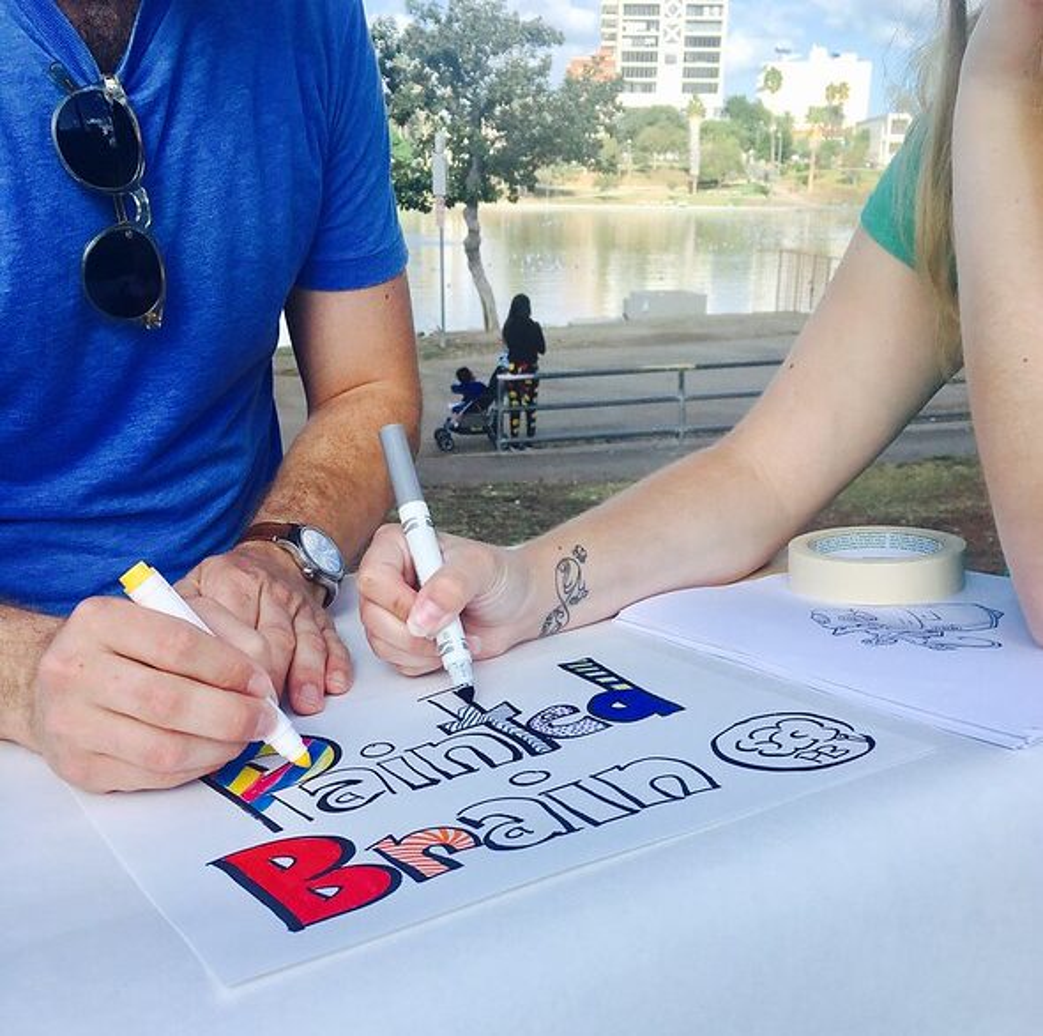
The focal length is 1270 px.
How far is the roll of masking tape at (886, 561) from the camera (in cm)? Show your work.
Edges: (787, 565), (963, 565)
Real span ≈ 15.2 cm
Span in the image = 963 - 787 = 176 px
Depth = focal length · real span / span in the image = 1270 · 15.2 / 176 = 109.7 cm
